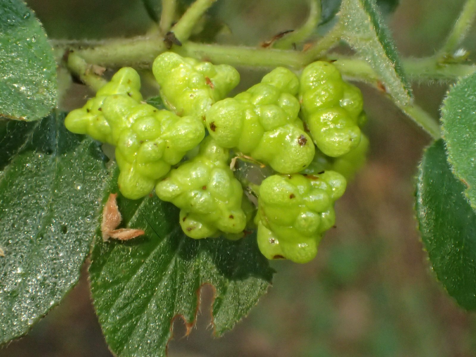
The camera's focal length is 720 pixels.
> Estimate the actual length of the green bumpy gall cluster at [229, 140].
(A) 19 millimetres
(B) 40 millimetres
B
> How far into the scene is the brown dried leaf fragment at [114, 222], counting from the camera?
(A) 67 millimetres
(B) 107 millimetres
B
